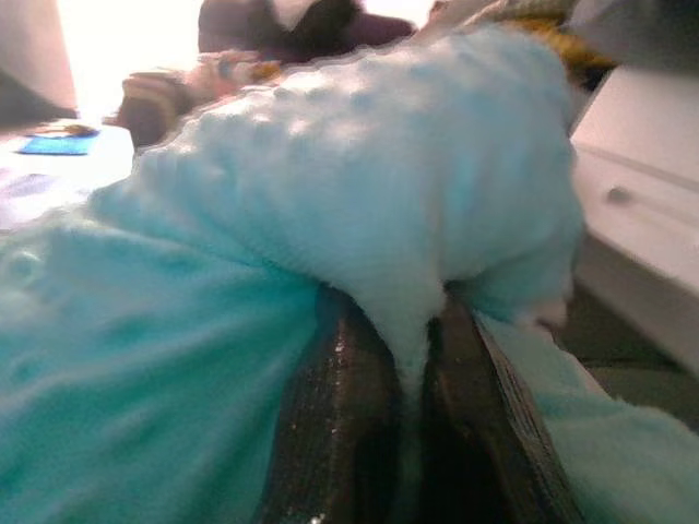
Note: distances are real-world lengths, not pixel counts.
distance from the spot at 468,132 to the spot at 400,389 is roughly 5.8 cm
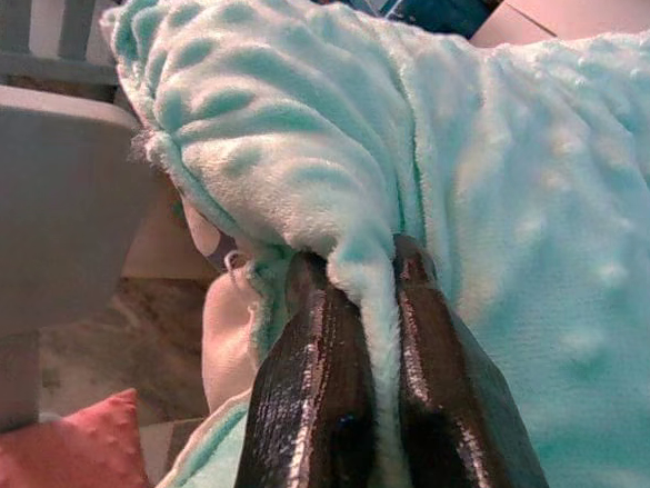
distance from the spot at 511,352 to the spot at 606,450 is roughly 2.8 cm
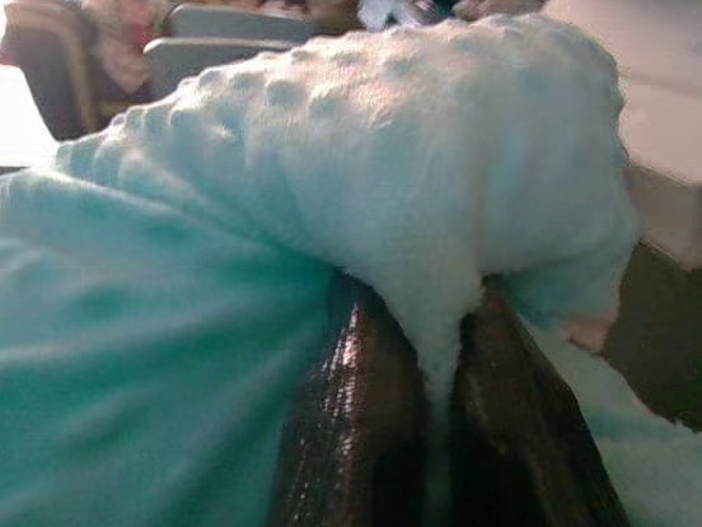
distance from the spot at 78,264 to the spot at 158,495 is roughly 5.1 cm
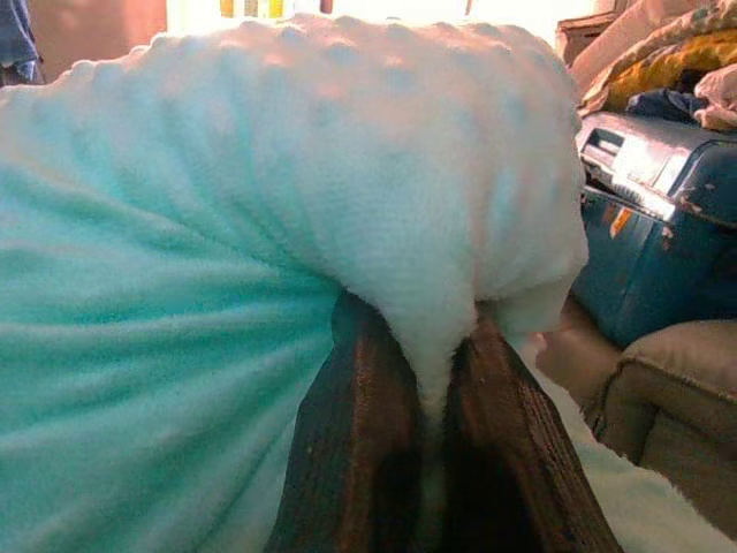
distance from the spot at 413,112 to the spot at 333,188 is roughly 1.9 cm
